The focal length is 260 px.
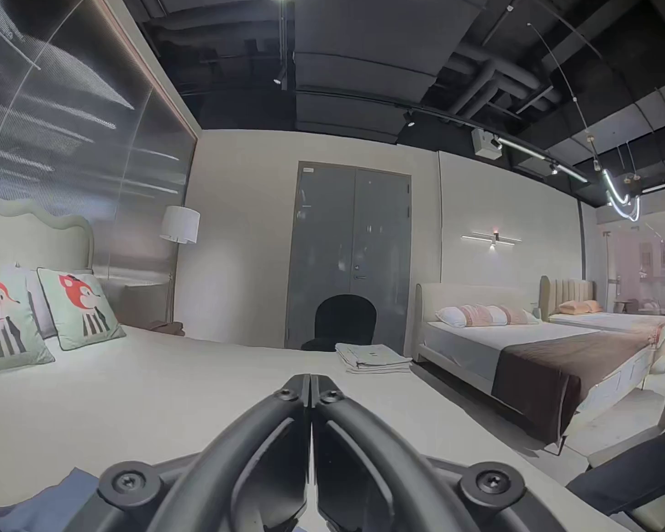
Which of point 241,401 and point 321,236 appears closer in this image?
point 241,401

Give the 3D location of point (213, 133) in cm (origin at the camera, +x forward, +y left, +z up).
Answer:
(291.3, 155.0, 176.7)

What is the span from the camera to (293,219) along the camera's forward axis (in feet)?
9.705

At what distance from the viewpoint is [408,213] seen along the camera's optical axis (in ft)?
10.347

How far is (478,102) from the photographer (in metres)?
2.779

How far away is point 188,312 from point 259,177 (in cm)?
182.6

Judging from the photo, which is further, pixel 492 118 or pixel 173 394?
pixel 492 118

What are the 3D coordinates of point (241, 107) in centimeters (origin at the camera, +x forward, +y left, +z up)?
(299.1, 121.7, 218.0)

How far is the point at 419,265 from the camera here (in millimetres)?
3132

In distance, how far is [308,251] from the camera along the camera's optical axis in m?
2.965

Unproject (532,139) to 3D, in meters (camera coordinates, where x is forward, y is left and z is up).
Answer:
(3.037, -3.232, 1.988)

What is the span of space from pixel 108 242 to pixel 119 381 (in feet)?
4.869

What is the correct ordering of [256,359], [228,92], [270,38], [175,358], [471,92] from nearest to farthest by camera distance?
[175,358], [256,359], [270,38], [471,92], [228,92]

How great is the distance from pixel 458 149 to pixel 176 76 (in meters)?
4.382

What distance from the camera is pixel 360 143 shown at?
313.1 centimetres

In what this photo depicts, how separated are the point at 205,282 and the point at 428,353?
263.8cm

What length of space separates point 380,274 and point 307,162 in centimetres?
162.5

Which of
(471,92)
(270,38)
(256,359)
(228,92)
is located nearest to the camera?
(256,359)

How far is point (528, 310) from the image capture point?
309.7 centimetres

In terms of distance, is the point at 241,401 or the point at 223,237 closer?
the point at 241,401

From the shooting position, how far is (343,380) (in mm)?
940

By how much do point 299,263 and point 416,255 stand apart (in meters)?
1.437

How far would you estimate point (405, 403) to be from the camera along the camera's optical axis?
74.0 cm
